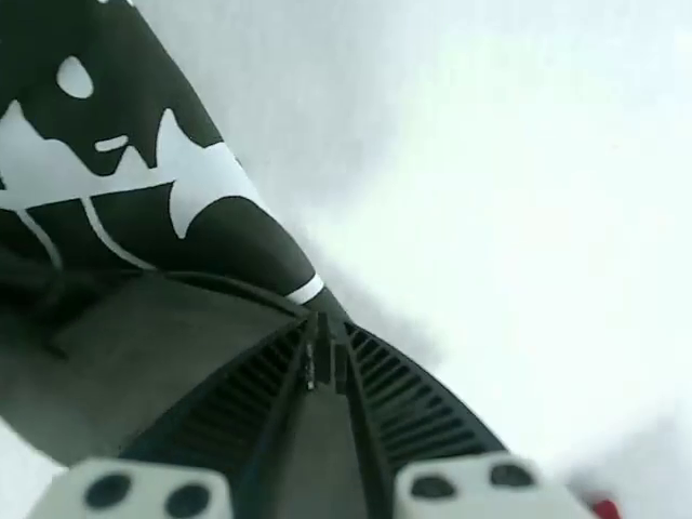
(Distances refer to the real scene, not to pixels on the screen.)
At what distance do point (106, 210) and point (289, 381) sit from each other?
7.9 cm

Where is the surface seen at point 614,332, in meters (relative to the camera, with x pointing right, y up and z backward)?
(0.094, -0.026, -0.177)

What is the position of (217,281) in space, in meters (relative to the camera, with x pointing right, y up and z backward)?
(-0.042, -0.007, -0.149)

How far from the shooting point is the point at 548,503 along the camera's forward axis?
69mm

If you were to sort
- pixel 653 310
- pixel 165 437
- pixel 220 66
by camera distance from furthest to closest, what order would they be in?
pixel 653 310 > pixel 220 66 > pixel 165 437

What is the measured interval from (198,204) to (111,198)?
24 mm

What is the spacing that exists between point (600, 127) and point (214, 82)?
0.388ft

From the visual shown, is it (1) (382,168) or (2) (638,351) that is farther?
(2) (638,351)

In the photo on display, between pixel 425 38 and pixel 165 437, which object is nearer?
pixel 165 437

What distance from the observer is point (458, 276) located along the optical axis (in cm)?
16.3

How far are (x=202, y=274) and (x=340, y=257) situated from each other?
0.04m

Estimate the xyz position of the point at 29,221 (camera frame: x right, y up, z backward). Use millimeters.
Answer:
(-94, 11, -140)

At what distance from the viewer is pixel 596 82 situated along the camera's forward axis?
0.15 meters

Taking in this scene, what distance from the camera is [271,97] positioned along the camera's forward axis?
0.14 m

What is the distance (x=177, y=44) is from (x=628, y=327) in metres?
0.17

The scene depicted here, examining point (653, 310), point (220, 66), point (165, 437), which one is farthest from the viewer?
point (653, 310)

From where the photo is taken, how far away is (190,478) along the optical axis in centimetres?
7.2

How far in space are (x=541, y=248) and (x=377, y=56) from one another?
8.1 cm

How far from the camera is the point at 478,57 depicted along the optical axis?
0.471 feet

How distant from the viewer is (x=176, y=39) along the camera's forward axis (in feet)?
0.43

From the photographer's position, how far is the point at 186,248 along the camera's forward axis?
0.15 metres

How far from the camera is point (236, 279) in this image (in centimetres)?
14.9

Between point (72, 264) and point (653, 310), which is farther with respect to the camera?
point (653, 310)
